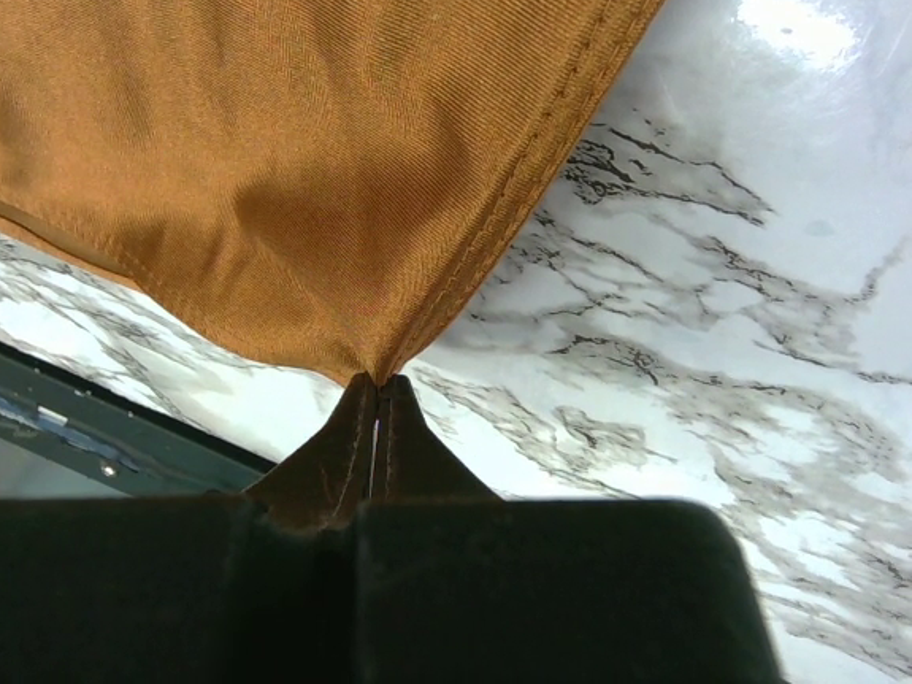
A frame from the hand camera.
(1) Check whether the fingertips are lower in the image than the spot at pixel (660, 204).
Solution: yes
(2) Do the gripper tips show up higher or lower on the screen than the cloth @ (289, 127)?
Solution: lower
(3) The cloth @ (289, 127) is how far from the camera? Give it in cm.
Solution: 12.4
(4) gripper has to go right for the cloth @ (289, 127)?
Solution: no
